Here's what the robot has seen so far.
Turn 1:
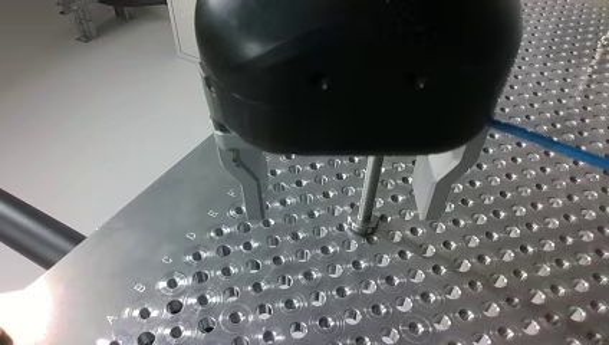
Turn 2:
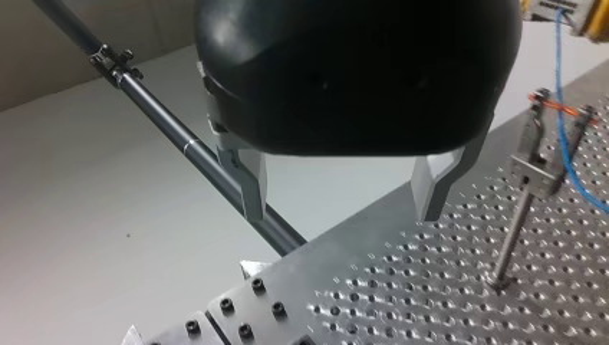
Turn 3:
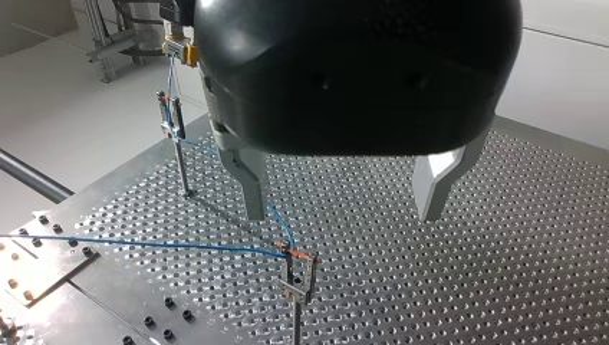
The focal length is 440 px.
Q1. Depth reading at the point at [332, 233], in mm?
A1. 622

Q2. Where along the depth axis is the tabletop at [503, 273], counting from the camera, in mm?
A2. 579

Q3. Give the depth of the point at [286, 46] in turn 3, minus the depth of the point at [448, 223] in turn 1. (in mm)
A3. -196

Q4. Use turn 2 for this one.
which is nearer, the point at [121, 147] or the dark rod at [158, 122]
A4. dark rod at [158, 122]

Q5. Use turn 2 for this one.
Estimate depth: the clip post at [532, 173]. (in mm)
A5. 275

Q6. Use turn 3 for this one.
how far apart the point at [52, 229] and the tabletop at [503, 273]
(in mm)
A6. 613

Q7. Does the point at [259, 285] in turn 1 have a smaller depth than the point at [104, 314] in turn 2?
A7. Yep.

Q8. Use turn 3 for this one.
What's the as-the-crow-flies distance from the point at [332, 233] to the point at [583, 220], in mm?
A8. 386

